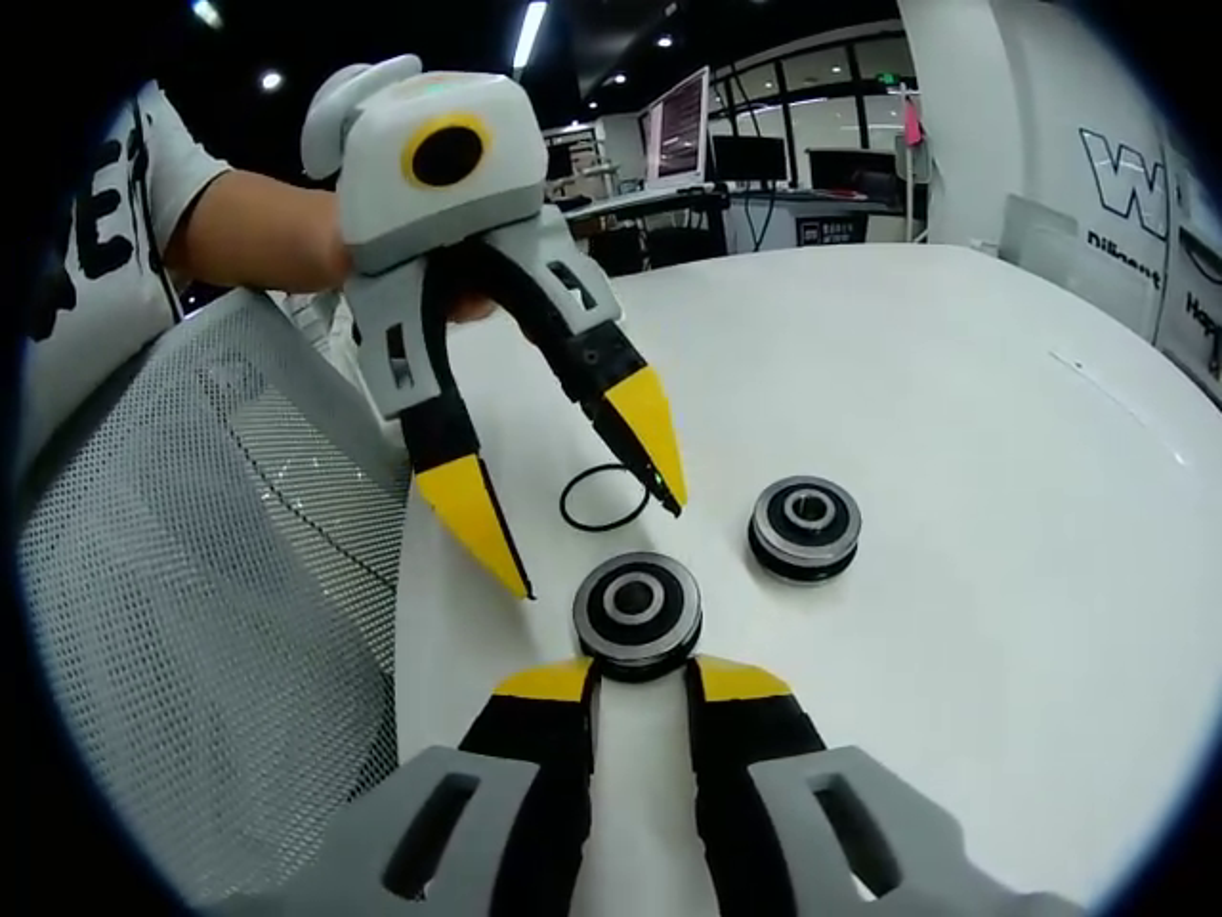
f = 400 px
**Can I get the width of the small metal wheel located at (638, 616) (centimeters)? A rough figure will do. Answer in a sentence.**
A grasp on the small metal wheel located at (638, 616) requires a jaw opening of about 4 centimeters.

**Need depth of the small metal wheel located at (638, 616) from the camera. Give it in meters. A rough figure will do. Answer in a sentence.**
The depth of the small metal wheel located at (638, 616) is 0.12 meters.

